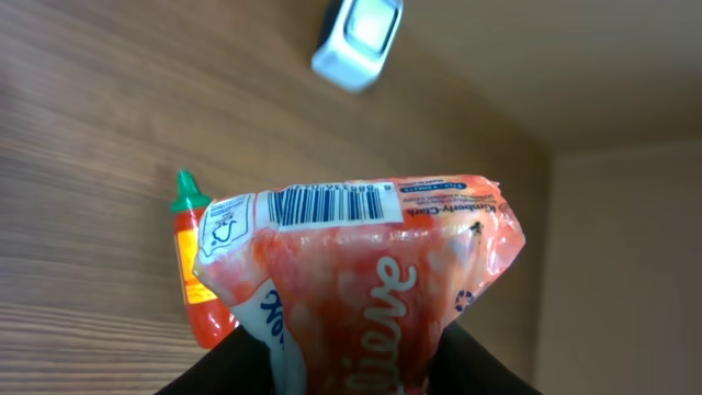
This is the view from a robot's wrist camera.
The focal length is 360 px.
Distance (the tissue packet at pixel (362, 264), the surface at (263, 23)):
474 millimeters.
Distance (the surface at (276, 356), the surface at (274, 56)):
459 millimeters.
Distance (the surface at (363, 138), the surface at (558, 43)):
351 millimeters.
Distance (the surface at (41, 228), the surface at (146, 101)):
155 millimeters.
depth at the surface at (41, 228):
316 millimeters.
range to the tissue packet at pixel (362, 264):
68 millimeters.
